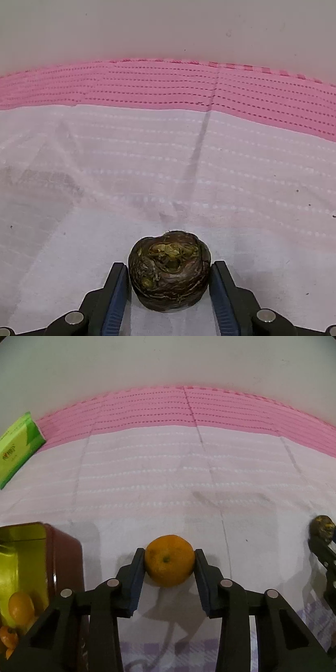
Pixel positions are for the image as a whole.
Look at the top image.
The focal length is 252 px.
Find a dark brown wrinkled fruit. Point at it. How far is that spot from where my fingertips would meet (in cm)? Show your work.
Where the fingertips would meet: at (169, 274), depth ≈ 12.9 cm
Dark brown wrinkled fruit: at (168, 274), depth ≈ 10.7 cm
Forward = object depth - fingertip depth = 10.7 - 12.9 = -2.2 cm
Right of the fingertips ≈ 0.0 cm
Down from the fingertips ≈ -0.6 cm
Total distance = √(forward² + right² + down²) = √((-2.2)² + 0.0² + (-0.6)²) = 2.3 cm
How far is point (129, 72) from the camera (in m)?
0.30
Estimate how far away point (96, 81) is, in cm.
29.1
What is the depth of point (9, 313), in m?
0.11
